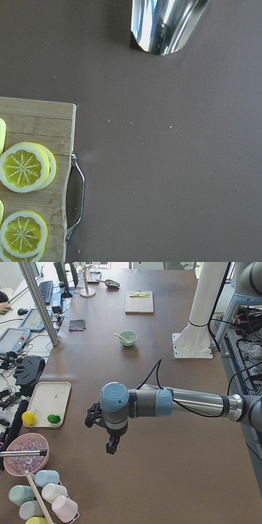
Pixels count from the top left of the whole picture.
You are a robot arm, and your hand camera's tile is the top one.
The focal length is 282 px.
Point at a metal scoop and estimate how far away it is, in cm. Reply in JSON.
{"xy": [165, 21], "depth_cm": 34.0}
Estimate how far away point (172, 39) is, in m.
0.348
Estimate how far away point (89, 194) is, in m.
0.369
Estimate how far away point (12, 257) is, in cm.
35.1
